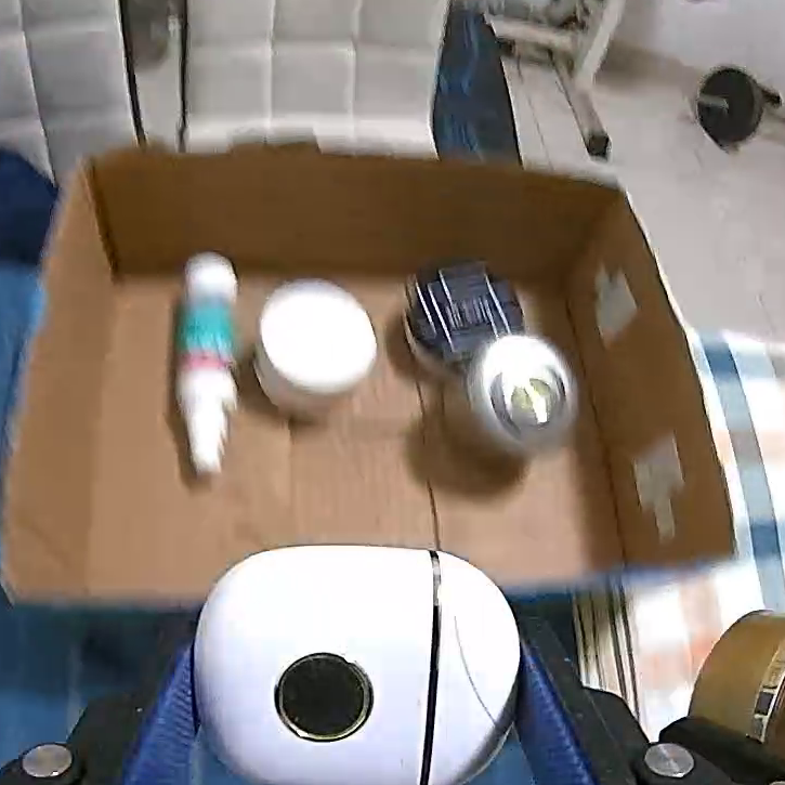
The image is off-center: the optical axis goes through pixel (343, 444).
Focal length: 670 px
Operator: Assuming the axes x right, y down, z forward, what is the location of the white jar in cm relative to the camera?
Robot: (-2.0, -5.7, 37.1)
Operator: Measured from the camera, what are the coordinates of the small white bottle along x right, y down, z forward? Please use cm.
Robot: (-8.2, -5.2, 36.6)
